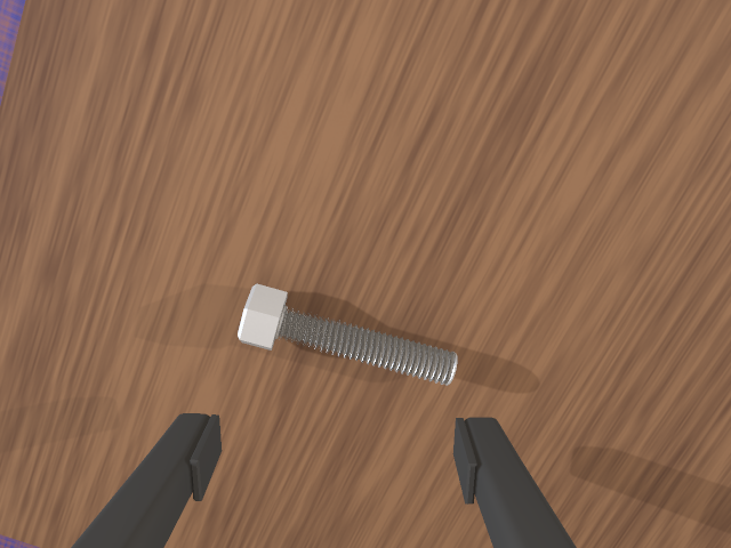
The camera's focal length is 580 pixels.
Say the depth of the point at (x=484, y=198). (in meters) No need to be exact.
0.19 meters

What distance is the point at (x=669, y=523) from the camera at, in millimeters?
225 millimeters

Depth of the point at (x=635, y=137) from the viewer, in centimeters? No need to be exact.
18 centimeters

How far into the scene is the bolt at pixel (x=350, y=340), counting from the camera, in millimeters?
188 millimeters

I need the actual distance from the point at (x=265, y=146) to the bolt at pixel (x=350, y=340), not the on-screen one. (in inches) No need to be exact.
3 inches

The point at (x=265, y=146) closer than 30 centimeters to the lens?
yes

